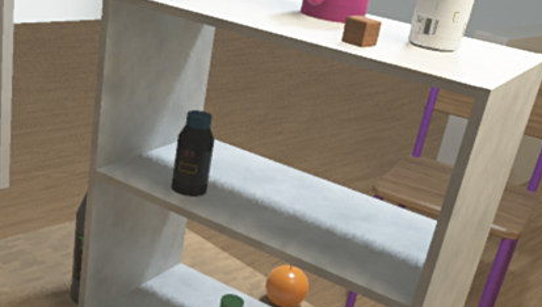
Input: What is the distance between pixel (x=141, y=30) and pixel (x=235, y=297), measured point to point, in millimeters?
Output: 355 millimeters.
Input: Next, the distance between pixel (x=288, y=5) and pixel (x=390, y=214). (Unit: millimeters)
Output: 288 millimeters.
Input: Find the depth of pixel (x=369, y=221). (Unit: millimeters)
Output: 915 millimeters.
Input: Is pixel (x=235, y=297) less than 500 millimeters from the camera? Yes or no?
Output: No.
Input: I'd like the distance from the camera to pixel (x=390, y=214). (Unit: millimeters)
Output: 946 millimeters.
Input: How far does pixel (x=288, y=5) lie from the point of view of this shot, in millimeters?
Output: 913 millimeters.
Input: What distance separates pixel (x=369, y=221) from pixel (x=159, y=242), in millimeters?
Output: 349 millimeters.
